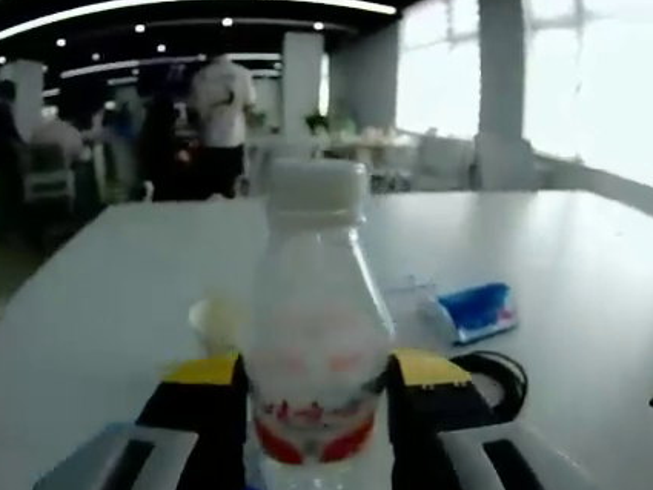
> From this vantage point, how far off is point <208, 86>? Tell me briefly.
The estimated depth of point <208, 86> from the camera is 213 centimeters.
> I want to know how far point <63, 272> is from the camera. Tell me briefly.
From where the picture was taken, point <63, 272> is about 47 centimeters away.
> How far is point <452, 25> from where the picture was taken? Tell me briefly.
Measured from the camera, point <452, 25> is 286 centimeters away.
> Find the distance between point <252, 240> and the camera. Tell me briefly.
The z-distance from the camera to point <252, 240> is 68 centimeters.
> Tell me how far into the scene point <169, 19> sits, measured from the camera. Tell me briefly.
Seen from the camera, point <169, 19> lies at a depth of 361 centimeters.
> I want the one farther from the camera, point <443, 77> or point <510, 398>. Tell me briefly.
Comparing point <443, 77> with point <510, 398>, the object at greater depth is point <443, 77>.
